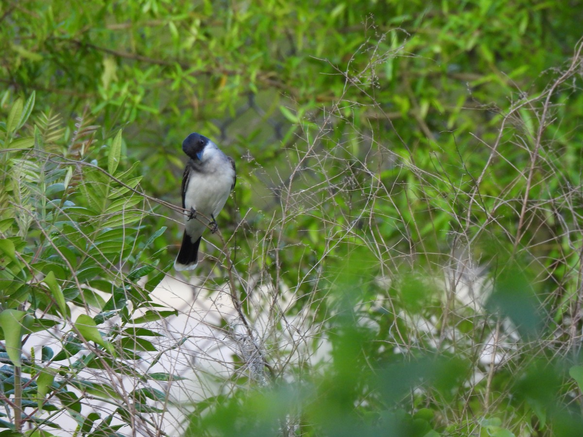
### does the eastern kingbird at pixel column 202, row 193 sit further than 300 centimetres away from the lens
no

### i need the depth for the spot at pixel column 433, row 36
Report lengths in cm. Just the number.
138.3

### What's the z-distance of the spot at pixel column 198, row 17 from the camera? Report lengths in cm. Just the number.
134.0

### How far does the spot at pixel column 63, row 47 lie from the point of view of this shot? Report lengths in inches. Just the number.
51.5

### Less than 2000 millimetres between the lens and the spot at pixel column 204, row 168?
yes

